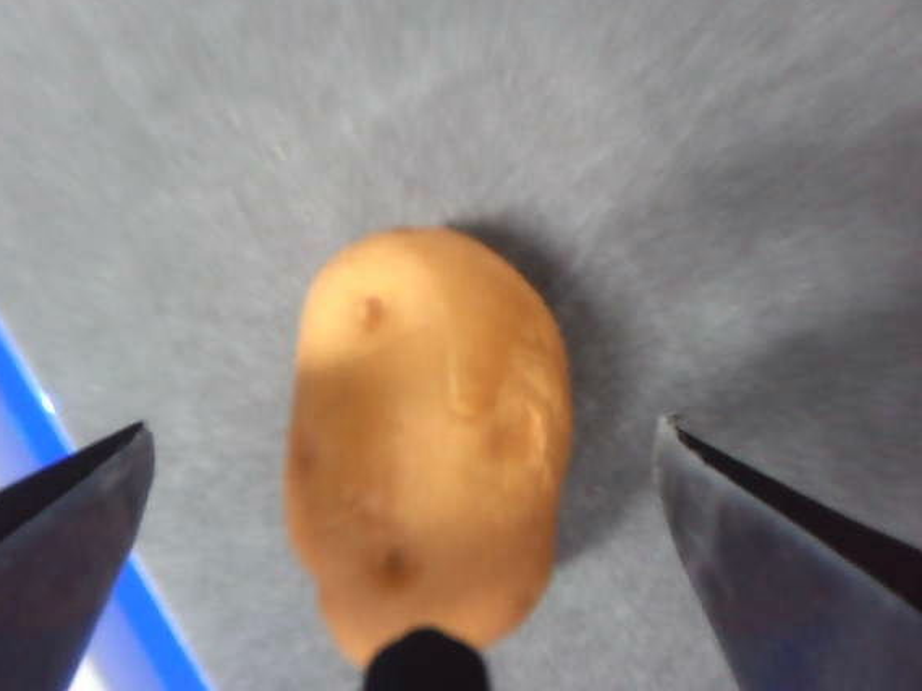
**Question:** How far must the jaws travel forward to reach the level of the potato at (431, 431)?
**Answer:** about 7 mm

